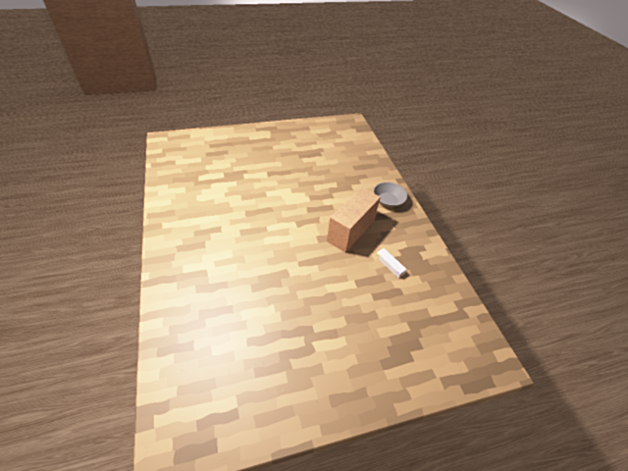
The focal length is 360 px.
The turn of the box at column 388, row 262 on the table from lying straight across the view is 53 deg.
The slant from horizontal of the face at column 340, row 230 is 89 deg.
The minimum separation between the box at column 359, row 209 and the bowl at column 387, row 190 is 4 centimeters.
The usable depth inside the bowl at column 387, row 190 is 2 centimeters.
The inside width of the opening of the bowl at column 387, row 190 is 9 centimeters.
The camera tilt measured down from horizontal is 49 deg.
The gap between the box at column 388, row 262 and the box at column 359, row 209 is 6 centimeters.
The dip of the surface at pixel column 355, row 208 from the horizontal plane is 0 deg.
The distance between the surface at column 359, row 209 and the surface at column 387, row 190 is 20 centimeters.
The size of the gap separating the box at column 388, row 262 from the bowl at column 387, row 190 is 14 centimeters.
